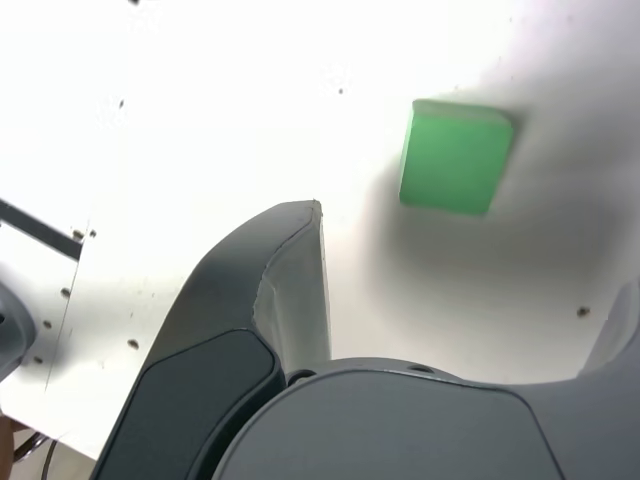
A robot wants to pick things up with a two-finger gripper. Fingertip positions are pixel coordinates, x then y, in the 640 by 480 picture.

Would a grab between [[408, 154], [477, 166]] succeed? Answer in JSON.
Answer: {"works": false, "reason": "too_narrow"}

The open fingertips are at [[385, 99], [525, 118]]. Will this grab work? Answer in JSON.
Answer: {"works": true}

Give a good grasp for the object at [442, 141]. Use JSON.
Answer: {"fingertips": [[381, 141], [512, 153]]}

